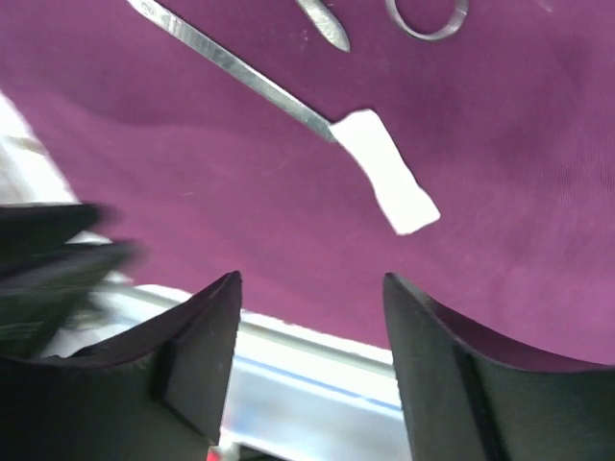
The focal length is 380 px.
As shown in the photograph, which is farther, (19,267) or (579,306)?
(579,306)

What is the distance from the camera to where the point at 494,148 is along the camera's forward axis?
0.508 feet

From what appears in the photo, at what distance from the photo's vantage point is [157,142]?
8.33 inches

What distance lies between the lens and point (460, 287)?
22.5cm

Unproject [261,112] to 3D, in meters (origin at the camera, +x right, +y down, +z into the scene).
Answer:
(-0.025, -0.058, 0.177)

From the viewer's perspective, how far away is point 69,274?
143 millimetres

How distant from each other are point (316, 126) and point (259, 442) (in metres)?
0.77

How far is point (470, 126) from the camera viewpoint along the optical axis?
5.94 inches

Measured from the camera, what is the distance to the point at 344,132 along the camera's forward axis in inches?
6.74

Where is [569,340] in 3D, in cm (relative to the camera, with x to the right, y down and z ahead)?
(15.6, 6.4, 23.0)

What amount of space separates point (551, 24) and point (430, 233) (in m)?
0.11

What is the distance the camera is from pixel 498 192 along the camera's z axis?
17.0cm

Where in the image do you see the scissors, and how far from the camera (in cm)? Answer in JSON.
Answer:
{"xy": [325, 27], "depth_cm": 14.0}

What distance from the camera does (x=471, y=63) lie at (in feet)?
0.44

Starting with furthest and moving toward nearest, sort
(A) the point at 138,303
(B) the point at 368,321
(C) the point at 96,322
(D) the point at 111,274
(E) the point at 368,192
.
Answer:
1. (C) the point at 96,322
2. (A) the point at 138,303
3. (B) the point at 368,321
4. (E) the point at 368,192
5. (D) the point at 111,274

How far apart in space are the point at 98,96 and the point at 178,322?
164 millimetres

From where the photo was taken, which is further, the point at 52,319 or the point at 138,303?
the point at 138,303

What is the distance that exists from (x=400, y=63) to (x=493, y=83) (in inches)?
1.36
